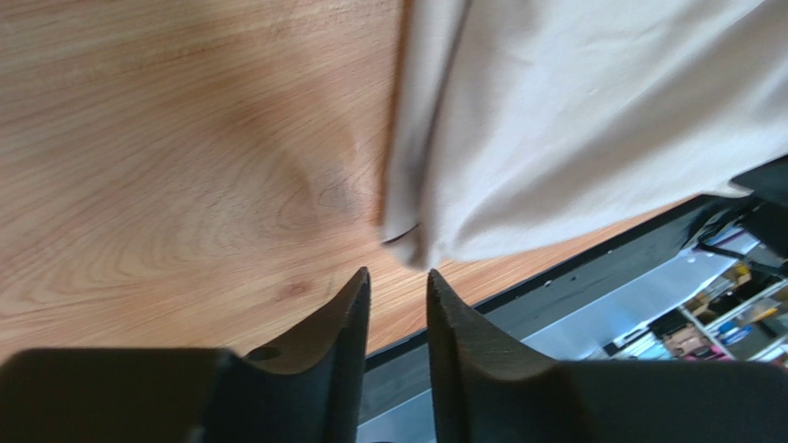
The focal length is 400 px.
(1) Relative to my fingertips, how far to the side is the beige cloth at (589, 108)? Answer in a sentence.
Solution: The lateral move that lines the hand up with the beige cloth is 7.7 centimetres right.
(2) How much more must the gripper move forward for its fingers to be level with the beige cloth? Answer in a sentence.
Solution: The beige cloth lies ahead of the gripper tips, along the gripper axis, by 5.8 centimetres.
